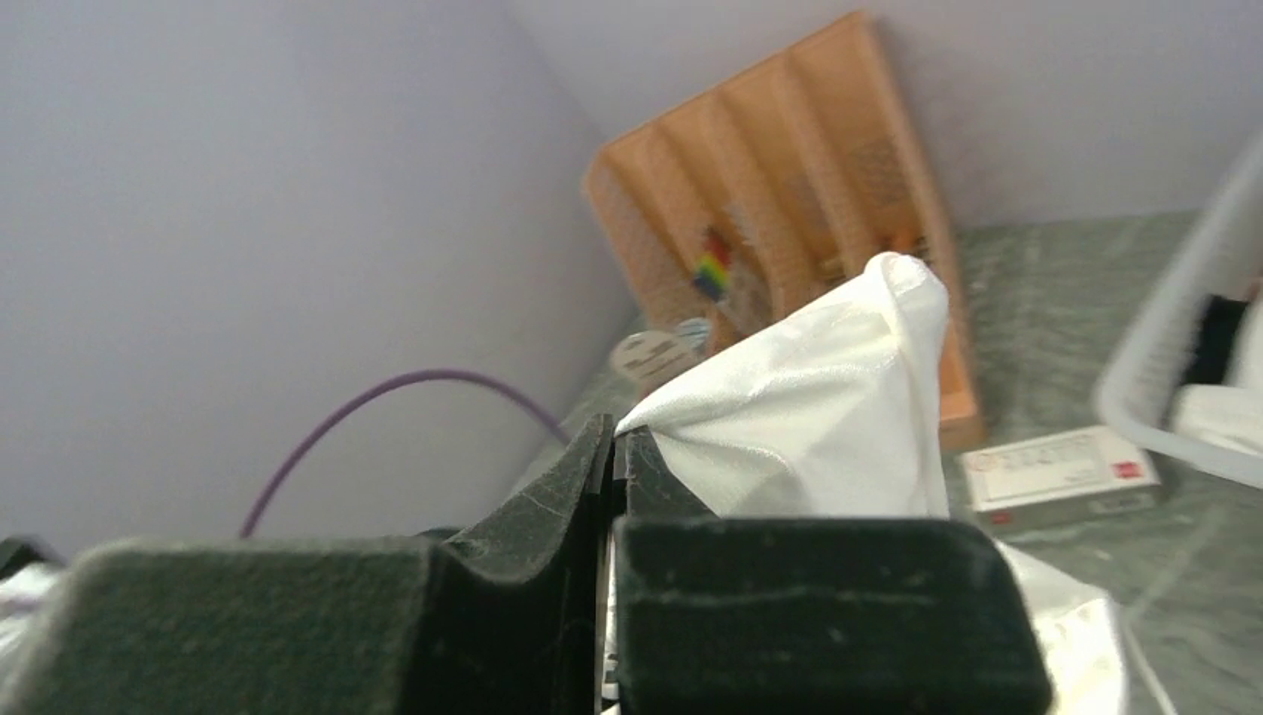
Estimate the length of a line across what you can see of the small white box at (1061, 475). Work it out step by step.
Actual size ≈ 6.1 cm
Endpoints: (1054, 435), (1069, 520)
Apparent size = √((1069 − 1054)² + (520 − 435)²) = 86 px
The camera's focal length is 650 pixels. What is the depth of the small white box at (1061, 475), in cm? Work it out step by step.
Distance = focal length × actual size / apparent size = 650 × 6.1 / 86 = 46.1 cm
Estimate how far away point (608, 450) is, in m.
0.120
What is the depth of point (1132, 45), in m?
0.520
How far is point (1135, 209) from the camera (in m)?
0.615
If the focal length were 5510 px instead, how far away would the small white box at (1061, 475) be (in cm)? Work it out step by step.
Distance = focal length × actual size / apparent size = 5510 × 6.1 / 86 = 390.8 cm
